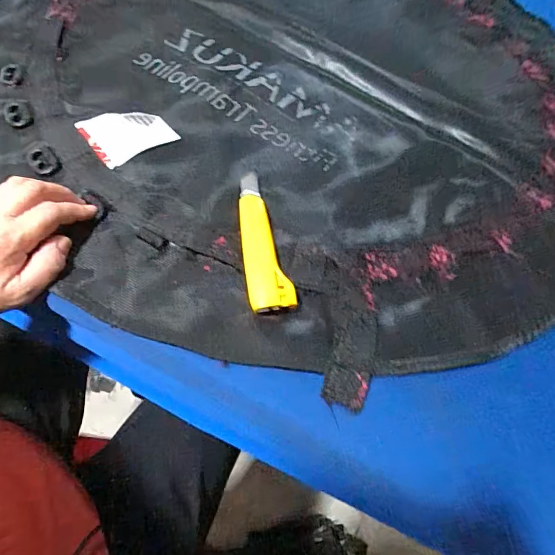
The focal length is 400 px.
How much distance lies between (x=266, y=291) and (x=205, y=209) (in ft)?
0.397

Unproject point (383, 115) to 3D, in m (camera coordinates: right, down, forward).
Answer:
(0.139, -0.214, 0.531)

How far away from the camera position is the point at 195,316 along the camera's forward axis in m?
0.361

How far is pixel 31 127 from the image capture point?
18.02 inches

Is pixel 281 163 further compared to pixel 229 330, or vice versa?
pixel 281 163

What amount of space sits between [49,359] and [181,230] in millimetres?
260

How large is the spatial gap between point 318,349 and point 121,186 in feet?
0.878

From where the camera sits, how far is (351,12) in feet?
2.446

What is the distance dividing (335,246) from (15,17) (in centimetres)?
58.5

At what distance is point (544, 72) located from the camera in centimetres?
61.8

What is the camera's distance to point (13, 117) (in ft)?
1.517

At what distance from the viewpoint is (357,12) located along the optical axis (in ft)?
2.449

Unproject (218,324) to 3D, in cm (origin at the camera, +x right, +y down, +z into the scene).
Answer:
(-5.2, 4.1, 35.8)

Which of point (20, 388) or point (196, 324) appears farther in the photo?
point (20, 388)

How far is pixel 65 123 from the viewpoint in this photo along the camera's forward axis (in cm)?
46.4

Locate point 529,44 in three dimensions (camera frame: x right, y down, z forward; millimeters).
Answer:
(409, -378, 654)

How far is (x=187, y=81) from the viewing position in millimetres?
524

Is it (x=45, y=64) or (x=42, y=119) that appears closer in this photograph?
(x=42, y=119)

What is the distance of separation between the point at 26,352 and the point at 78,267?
19.5 cm

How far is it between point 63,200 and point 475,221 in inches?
16.70

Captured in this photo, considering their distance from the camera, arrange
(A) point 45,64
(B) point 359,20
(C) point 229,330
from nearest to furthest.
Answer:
(C) point 229,330 → (A) point 45,64 → (B) point 359,20

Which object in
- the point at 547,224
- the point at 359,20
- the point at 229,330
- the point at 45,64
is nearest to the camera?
the point at 229,330

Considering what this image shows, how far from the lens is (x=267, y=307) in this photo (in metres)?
0.354
